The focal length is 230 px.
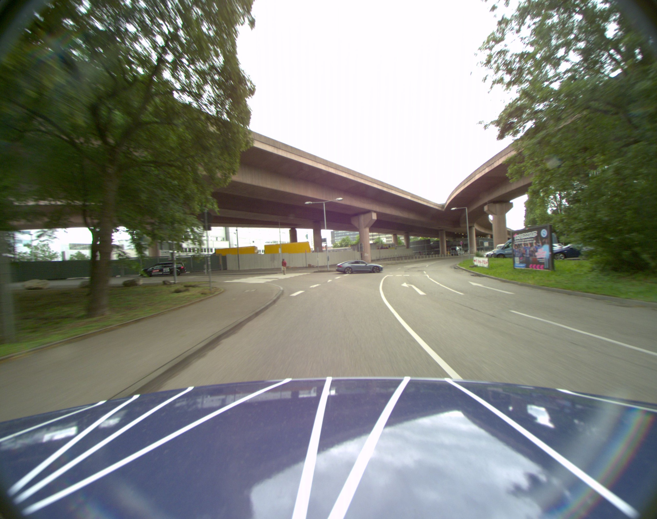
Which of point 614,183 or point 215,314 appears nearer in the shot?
point 215,314

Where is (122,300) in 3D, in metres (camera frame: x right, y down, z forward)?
(-10.08, 1.86, 11.22)

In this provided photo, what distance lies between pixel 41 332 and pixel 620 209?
19.3 m

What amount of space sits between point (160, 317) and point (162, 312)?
2.36 feet

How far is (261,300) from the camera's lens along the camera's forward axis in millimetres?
9147

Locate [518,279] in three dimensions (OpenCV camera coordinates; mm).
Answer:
(10021, 945, 12247)

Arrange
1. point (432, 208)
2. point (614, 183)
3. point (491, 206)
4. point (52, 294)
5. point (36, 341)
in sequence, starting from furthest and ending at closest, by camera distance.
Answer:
1. point (432, 208)
2. point (491, 206)
3. point (52, 294)
4. point (614, 183)
5. point (36, 341)

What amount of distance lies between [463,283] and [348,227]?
5714 centimetres

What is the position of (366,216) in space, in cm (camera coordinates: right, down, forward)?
(719, -898, 4511)

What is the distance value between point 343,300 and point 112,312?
29.2 feet

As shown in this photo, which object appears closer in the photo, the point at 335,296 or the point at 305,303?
the point at 305,303

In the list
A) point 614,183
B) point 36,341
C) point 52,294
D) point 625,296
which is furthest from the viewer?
point 52,294

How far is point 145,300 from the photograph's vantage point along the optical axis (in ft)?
36.1

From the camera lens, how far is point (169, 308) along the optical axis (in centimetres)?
837

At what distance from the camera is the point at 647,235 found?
8.37m

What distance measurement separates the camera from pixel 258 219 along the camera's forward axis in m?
47.1

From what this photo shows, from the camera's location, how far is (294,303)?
29.5ft

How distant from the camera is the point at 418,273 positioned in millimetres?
20434

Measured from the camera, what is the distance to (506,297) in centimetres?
834

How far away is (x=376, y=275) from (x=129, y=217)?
1608 centimetres

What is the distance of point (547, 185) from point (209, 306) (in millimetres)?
16383

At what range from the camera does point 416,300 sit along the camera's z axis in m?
8.31
